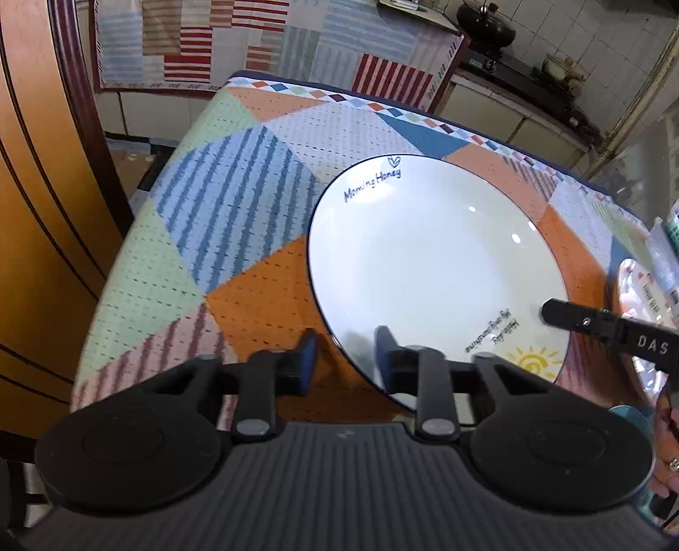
Pixel [502, 214] lies at roughly 0.239 m from the camera.
Measured point to point, pixel [606, 249] and pixel [391, 363] are 0.409 m apart.
A string stretched from pixel [392, 241] to pixel [502, 214] would measure 0.104 m.
Of pixel [392, 241] and pixel [321, 306], the one sitting further away is pixel [392, 241].
